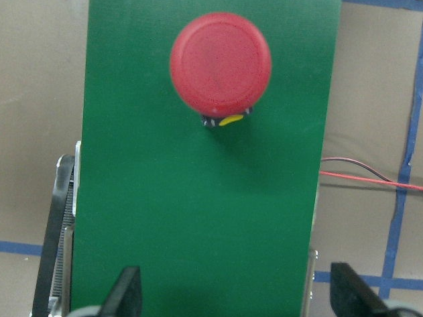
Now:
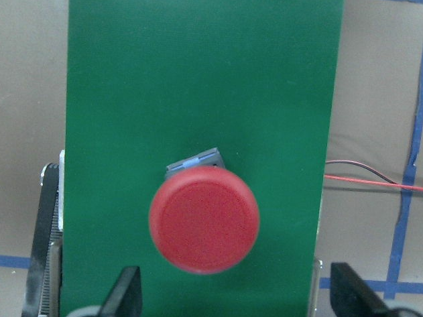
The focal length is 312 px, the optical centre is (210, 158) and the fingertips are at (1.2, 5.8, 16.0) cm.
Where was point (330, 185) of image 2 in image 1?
[328, 181]
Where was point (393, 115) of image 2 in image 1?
[389, 116]
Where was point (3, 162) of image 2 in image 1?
[20, 154]
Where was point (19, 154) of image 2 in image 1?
[35, 147]
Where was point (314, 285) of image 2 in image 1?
[309, 276]
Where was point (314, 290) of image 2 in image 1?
[308, 281]
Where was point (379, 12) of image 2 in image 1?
[376, 19]
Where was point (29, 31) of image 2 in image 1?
[48, 32]
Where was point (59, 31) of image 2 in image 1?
[75, 32]
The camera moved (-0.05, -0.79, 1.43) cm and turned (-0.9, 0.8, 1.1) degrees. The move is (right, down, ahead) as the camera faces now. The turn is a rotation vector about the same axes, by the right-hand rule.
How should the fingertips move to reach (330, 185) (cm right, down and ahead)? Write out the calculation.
Same point in image 1: (328, 181)
Lens distortion: small
Without the rotation = (328, 181) rotated by (0.9, -0.8, -1.1) degrees = (323, 174)
Disparity in y = 174 - 185 = -11 px
Pixels from centre = 174 - 158 = 16 px
Depth = (focal length * move down - pixels from centre * move ahead) / disparity = (312 * (-0.79) - 16 * 1.43) / (-11) = (-246.48 - 22.88) / (-11) = -269.36 / (-11) = 24.5 cm
Right of the camera = (x - centre x) * depth / focal length = (330 - 210) * 24.5 / 312 = 9.4 cm
Down from the camera = (y - centre y) * depth / focal length = (185 - 158) * 24.5 / 312 = 2.1 cm
Offset = (right, down, depth) - fingertips = (9.4, 2.1, 24.5) - (1.2, 5.8, 16.0) = (8.2, -3.7, 8.5) cm
Is that point where the fingertips would close? no
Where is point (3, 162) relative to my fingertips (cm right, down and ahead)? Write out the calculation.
Same point in image 1: (20, 154)
Lens distortion: small
Without the rotation = (20, 154) rotated by (0.9, -0.8, -1.1) degrees = (14, 153)
Disparity in x = 14 - 3 = 11 px
Pixels from centre = 14 - 210 = -196 px
Depth = (focal length * move right - pixels from centre * move ahead) / disparity = (312 * (-0.05) - (-196) * 1.43) / 11 = (-15.6 - (-280.28)) / 11 = 264.68 / 11 = 24.1 cm
Right of the camera = (x - centre x) * depth / focal length = (3 - 210) * 24.1 / 312 = -16.0 cm
Down from the camera = (y - centre y) * depth / focal length = (162 - 158) * 24.1 / 312 = 0.3 cm
Offset = (right, down, depth) - fingertips = (-16.0, 0.3, 24.1) - (1.2, 5.8, 16.0) = (-17.2, -5.5, 8.1) cm
Is that point where the fingertips would close? no
